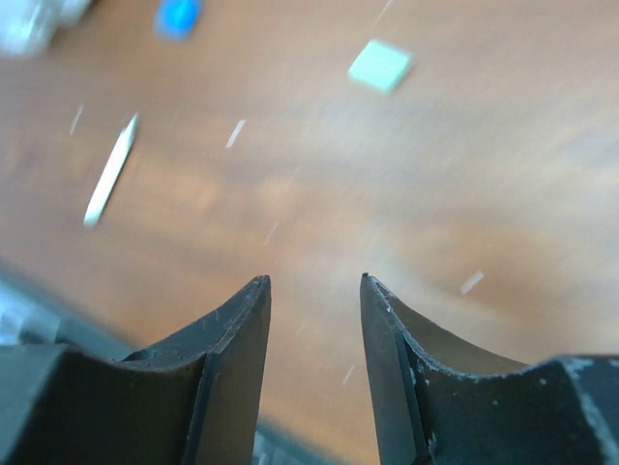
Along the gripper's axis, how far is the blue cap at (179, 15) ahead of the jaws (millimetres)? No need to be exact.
264 mm.
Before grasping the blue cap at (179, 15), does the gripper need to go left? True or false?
True.
